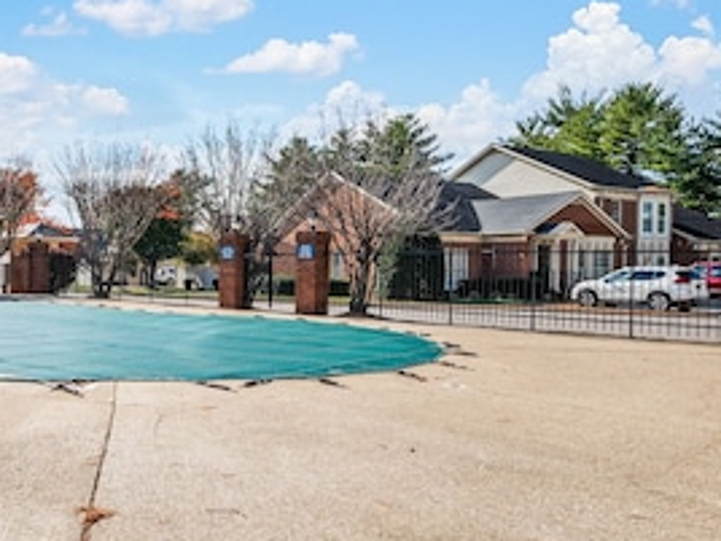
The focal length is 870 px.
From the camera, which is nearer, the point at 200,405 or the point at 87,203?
the point at 200,405

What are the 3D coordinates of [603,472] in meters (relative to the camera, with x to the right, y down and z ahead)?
(1.43, 1.24, 5.73)

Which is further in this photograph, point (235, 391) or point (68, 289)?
point (68, 289)

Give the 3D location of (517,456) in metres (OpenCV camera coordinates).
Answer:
(0.99, 1.23, 6.06)

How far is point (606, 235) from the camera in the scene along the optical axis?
1538 inches

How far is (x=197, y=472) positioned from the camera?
515 centimetres

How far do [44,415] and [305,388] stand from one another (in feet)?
9.49

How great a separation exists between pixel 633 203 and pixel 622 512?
3951cm

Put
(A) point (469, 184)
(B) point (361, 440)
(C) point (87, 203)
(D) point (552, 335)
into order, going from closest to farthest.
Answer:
(B) point (361, 440) → (D) point (552, 335) → (C) point (87, 203) → (A) point (469, 184)

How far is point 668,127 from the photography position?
5290cm

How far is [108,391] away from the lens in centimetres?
810

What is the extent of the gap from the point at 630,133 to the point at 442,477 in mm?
51854

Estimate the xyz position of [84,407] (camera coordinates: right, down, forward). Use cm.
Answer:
(-236, 119, 715)

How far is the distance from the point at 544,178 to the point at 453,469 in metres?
38.4

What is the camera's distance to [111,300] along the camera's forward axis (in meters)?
27.1

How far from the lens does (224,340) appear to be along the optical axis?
14052 mm

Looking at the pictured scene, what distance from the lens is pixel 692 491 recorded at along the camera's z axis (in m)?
5.39

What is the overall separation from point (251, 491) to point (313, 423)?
2.11m

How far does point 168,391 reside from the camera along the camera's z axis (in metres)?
8.28

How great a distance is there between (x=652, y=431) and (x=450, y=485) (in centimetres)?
265

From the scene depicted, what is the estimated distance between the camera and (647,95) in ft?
179

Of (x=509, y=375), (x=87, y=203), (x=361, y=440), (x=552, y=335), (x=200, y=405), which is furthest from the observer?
(x=87, y=203)

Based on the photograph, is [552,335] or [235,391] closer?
[235,391]
